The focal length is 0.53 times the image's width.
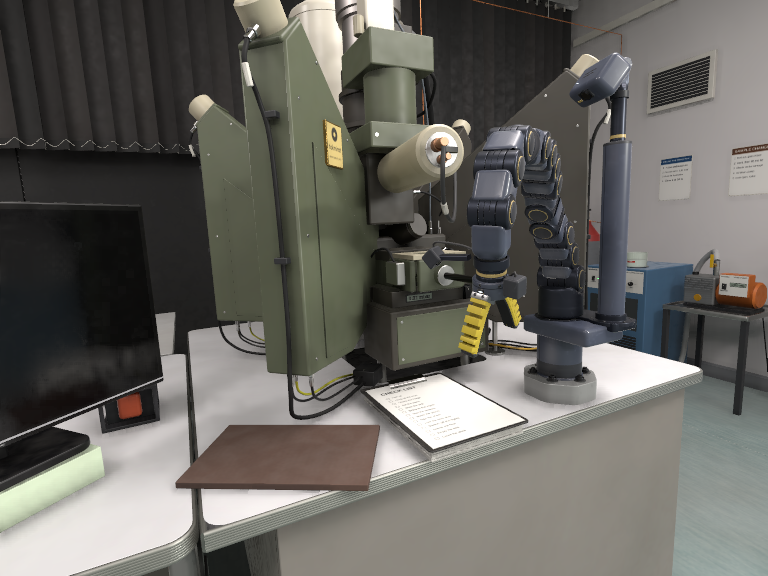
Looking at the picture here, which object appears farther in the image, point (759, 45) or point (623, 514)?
point (759, 45)

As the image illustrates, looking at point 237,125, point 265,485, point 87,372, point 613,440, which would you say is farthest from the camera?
point 237,125

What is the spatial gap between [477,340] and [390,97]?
70.8 centimetres

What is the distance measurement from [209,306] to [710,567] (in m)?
2.72

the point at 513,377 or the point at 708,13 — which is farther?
the point at 708,13

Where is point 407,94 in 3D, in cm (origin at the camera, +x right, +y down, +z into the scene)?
(5.7, -47.2, 102.1)

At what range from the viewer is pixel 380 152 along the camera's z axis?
105.7cm

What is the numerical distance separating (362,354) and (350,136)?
34.26 inches

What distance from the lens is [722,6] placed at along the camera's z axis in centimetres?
268.8

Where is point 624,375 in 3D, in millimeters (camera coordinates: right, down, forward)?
(626, 228, 1090)

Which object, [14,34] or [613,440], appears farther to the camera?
[14,34]

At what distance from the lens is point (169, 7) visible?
2351 mm

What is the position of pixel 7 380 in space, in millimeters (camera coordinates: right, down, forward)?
(-580, 143, 645)

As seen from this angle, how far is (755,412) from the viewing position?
7.932 ft

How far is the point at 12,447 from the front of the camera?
702 millimetres

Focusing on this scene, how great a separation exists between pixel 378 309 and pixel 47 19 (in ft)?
8.01

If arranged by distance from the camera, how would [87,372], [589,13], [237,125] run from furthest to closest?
[589,13] > [237,125] > [87,372]

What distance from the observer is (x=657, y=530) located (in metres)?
1.17

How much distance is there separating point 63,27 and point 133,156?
670mm

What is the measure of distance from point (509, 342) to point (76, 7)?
8.910ft

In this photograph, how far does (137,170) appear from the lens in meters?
2.47

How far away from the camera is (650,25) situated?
121.69 inches

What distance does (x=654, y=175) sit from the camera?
3.18 metres
